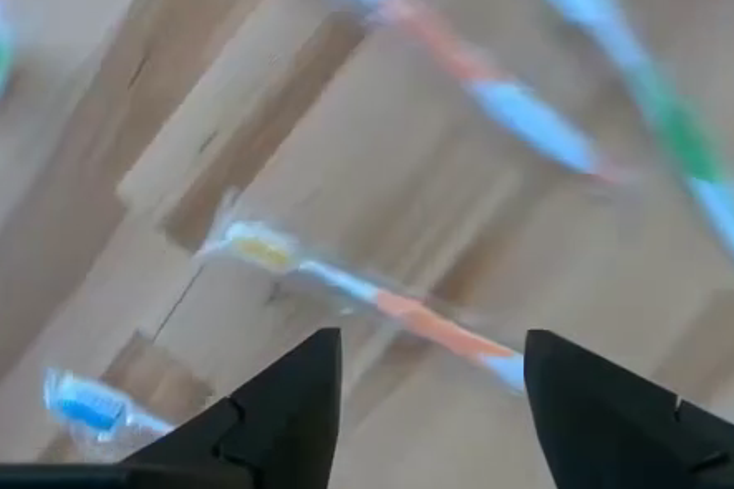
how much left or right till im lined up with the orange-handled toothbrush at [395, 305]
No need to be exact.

Left 5 mm

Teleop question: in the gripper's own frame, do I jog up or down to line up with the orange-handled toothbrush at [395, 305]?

Down

